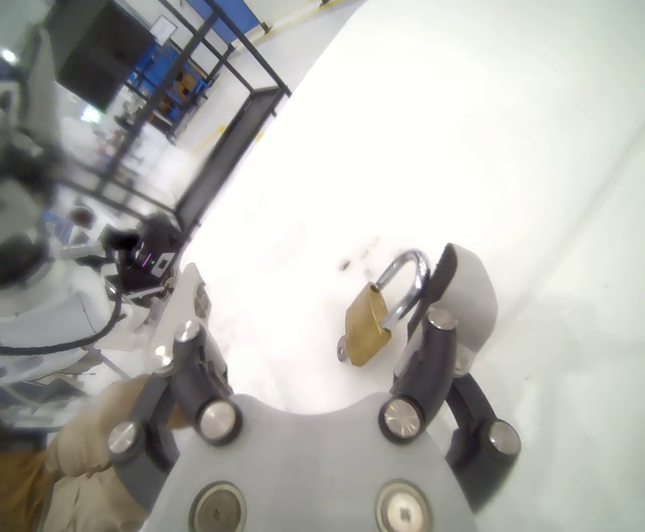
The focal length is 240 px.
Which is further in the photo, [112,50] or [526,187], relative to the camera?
[112,50]

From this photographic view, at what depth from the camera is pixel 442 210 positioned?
0.170 meters

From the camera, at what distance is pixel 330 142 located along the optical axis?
28.5 centimetres

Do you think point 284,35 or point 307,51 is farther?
point 284,35

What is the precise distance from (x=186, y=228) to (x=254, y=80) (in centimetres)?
240.7

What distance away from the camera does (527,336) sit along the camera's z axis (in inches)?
4.63

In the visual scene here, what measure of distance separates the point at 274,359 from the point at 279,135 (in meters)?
0.332

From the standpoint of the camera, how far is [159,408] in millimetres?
64

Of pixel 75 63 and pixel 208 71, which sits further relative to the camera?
pixel 208 71

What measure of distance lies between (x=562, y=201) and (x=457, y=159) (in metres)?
0.072

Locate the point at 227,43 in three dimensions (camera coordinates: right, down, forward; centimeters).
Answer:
(-146.2, -322.7, 353.0)

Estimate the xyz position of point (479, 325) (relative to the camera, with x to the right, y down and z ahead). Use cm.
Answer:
(4.9, 2.2, 7.4)

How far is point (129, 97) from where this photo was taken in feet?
10.620

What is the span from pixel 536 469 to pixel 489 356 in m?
0.051

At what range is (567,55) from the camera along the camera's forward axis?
15.3cm

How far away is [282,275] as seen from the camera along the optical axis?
0.243 m

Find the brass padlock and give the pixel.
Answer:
[367, 330]

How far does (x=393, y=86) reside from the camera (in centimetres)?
25.5
